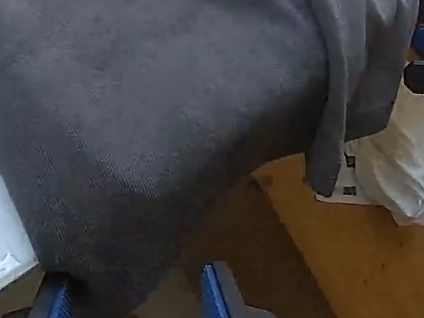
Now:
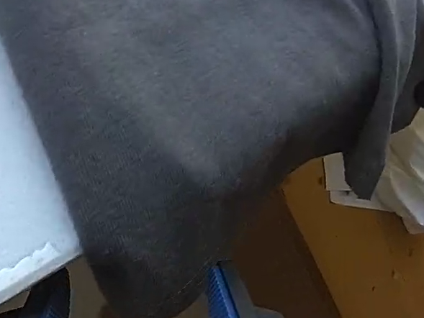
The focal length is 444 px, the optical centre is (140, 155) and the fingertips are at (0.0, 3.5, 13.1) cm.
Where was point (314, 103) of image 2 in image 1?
[256, 111]
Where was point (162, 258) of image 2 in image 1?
[111, 266]
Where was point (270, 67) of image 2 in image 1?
[210, 79]
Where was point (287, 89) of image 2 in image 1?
[228, 99]
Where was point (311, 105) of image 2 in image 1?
[253, 113]
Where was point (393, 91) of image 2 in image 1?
[343, 91]
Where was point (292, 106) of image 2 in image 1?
[233, 115]
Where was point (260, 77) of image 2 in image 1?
[200, 89]
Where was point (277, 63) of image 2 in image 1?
[218, 75]
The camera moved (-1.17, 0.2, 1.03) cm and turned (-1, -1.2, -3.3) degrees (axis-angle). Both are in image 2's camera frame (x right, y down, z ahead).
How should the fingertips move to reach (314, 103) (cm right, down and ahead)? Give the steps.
In image 1: (256, 111)
Lens distortion: too large to triangulate
Depth ≈ 11.7 cm
Right of the camera ≈ 4.9 cm
Down from the camera ≈ -1.5 cm
From the fingertips = (right, down, depth) - fingertips = (4.9, -1.5, 11.7) - (0.0, 3.5, 13.1) = (4.9, -5.0, -1.4) cm
Is that point where the fingertips would close? no
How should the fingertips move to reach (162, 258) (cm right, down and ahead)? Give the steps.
In image 1: (111, 266)
Lens distortion: small
With the camera's turn undone = (111, 266) rotated by (1, 1.2, 3.3) degrees = (114, 256)
Disparity in x = 114 - 162 = -48 px
Pixels from centre = 114 - 140 = -26 px
Depth = (focal length × move right - pixels from centre × move ahead) / disparity = (444 × (-1.17) - (-26) × 1.03) / (-48) = (-519.48 - (-26.78)) / (-48) = -492.7 / (-48) = 10.3 cm
Right of the camera = (x - centre x) × depth / focal length = (162 - 140) × 10.3 / 444 = 0.5 cm
Down from the camera = (y - centre y) × depth / focal length = (258 - 155) × 10.3 / 444 = 2.4 cm
From the fingertips = (right, down, depth) - fingertips = (0.5, 2.4, 10.3) - (0.0, 3.5, 13.1) = (0.5, -1.1, -2.8) cm
Is that point where the fingertips would close? maybe
